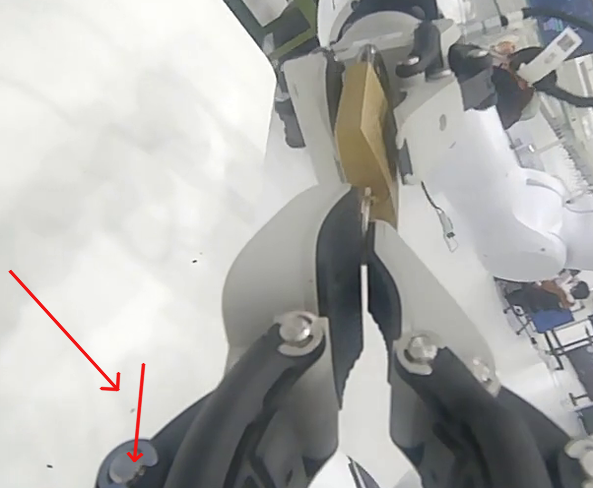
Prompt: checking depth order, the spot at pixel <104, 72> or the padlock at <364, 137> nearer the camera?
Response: The padlock at <364, 137>

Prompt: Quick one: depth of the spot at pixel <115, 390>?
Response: 0.260 m

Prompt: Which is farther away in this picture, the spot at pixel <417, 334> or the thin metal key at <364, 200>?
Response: The thin metal key at <364, 200>

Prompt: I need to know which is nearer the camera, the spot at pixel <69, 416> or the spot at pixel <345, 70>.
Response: The spot at pixel <345, 70>

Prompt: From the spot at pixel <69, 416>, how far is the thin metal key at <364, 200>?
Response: 0.187 m

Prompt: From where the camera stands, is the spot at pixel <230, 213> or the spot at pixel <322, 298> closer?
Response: The spot at pixel <322, 298>

